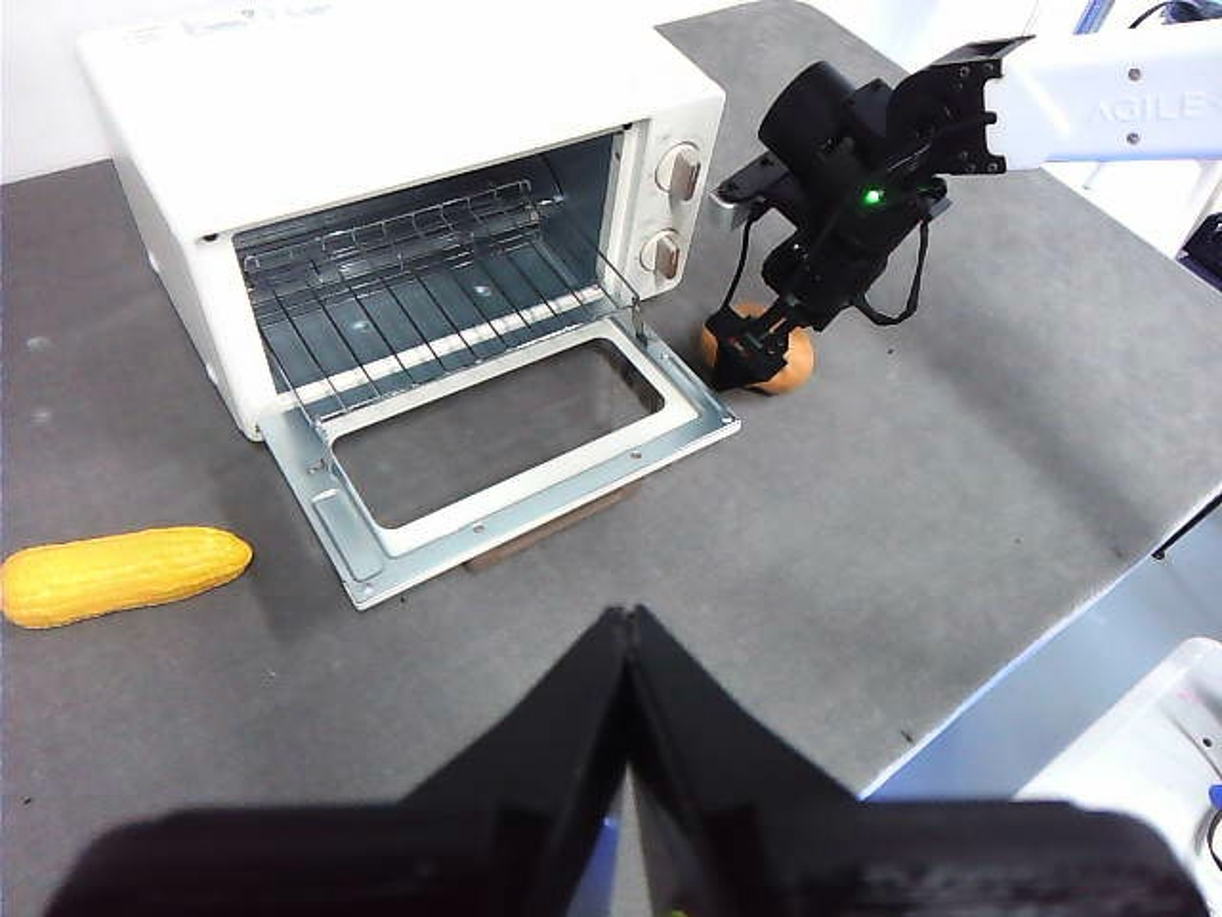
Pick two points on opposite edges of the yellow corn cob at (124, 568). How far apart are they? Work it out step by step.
Actual size: about 4.1 cm
Edge pixels: (120, 536), (130, 605)
Size in the image = sqrt((130 - 120)^2 + (605 - 536)^2) = 70 px
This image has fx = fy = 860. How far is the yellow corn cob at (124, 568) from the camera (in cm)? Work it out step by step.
Depth = focal length * actual size / size in the image = 860 * 4.1 / 70 = 50.4 cm
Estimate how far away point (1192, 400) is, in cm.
77.0
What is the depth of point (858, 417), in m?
0.707
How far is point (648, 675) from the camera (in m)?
0.105
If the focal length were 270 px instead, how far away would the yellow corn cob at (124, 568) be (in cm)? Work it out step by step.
Depth = focal length * actual size / size in the image = 270 * 4.1 / 70 = 15.8 cm
